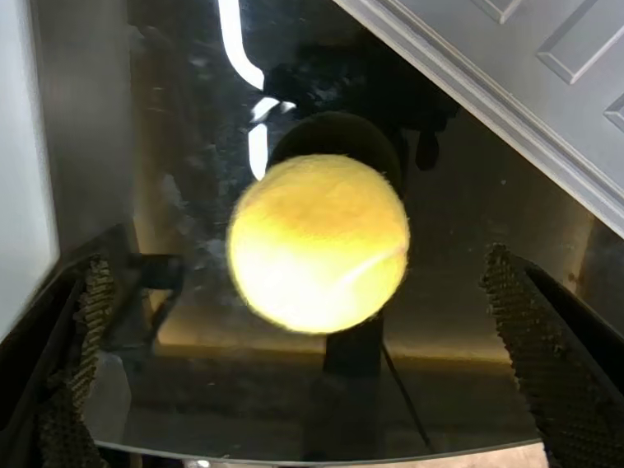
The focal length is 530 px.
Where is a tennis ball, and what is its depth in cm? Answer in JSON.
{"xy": [318, 226], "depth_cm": 17.0}
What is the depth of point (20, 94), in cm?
19.9
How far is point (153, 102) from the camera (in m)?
0.21
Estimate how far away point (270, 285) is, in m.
0.18
